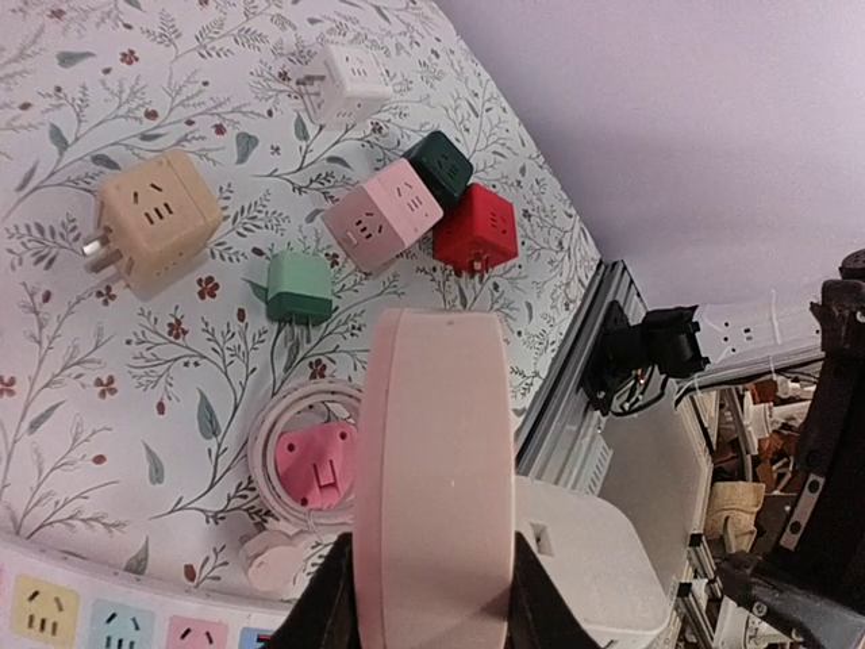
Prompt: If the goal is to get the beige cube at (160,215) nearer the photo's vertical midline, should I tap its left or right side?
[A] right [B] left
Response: B

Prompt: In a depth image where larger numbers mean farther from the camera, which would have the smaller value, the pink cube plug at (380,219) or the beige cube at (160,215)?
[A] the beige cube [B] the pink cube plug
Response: A

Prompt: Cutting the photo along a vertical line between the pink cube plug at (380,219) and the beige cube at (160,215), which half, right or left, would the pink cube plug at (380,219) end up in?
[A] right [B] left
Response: A

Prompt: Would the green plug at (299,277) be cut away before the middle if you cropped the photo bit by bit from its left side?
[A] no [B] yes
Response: B

